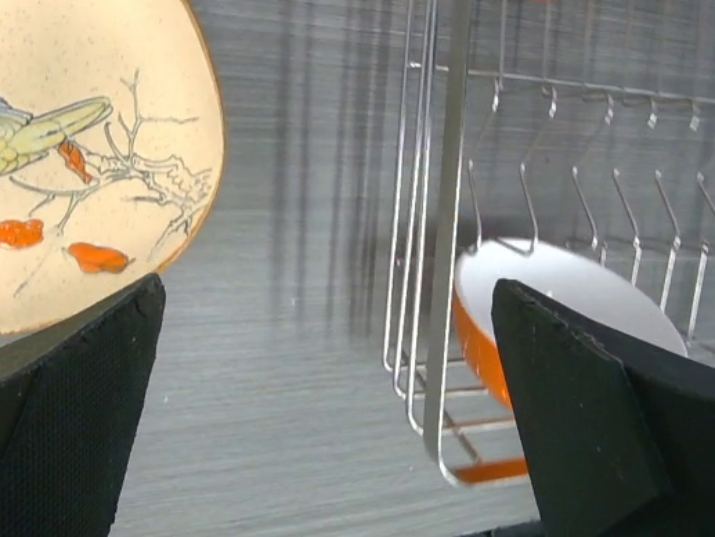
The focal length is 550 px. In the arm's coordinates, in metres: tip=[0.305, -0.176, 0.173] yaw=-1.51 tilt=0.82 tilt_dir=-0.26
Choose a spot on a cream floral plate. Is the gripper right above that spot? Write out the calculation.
Cream floral plate: pixel (62, 121)
Going straight down, the gripper lands at: (245, 226)
Gap right in the image: about -0.086 m
Gap up in the image: about 0.054 m
Image right, in the arm's axes = (cos(yaw), sin(yaw)) = (cos(-1.51), sin(-1.51)) = (0.061, -0.998)
Image up, in the arm's axes = (-sin(yaw), cos(yaw)) = (0.998, 0.061)
Move = gap right * image right + gap up * image up = -0.086 * (0.061, -0.998) + 0.054 * (0.998, 0.061) = (0.049, 0.089) m
Target = tip + move = (0.305, -0.176) + (0.049, 0.089) = (0.354, -0.087) m
Length of the move = sqrt(0.049^2 + 0.089^2) = 0.102 m
Lined up (within 0.02 m)? 0.102 >= 0.02, so no
